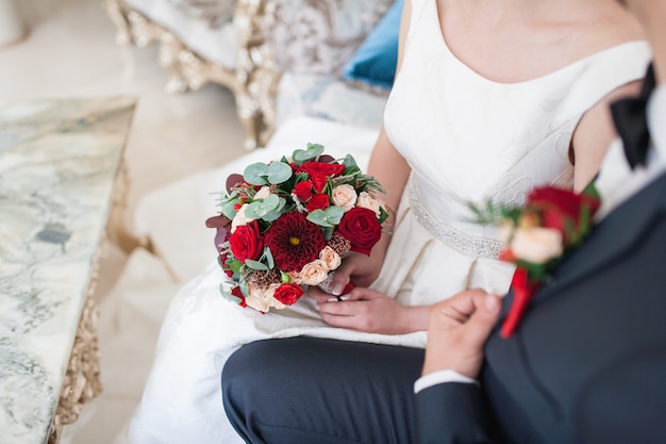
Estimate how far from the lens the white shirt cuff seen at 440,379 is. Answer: 112.9 cm
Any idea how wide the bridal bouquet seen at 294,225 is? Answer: 24.6 cm
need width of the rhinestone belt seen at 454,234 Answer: 2.5 cm
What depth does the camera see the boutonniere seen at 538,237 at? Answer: 94.8 cm
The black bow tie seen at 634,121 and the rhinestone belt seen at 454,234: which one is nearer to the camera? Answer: the black bow tie
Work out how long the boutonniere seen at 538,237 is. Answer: 17.3 cm
